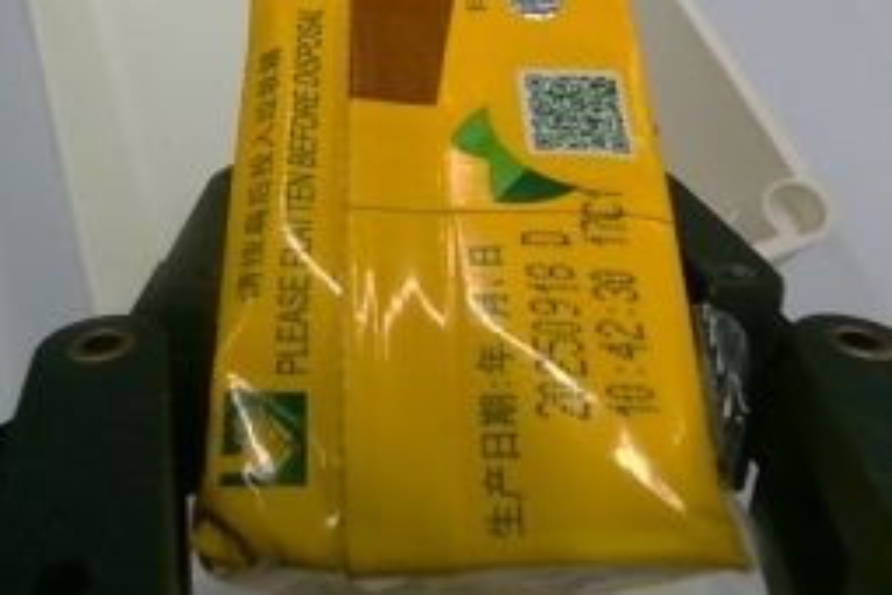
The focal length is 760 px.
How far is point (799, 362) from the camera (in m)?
0.068
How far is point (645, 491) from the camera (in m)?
0.064
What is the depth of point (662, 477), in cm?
6.5
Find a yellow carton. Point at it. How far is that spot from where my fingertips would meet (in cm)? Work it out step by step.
Where the fingertips would meet: pixel (453, 236), depth: about 11.2 cm
Yellow carton: pixel (459, 428), depth: about 6.7 cm
Forward = object depth - fingertip depth = 6.7 - 11.2 = -4.5 cm
Right of the fingertips: about -0.3 cm
Down from the fingertips: about 1.4 cm
Straight-line distance = sqrt(forward^2 + right^2 + down^2) = sqrt((-4.5)^2 + (-0.3)^2 + 1.4^2) = 4.7 cm
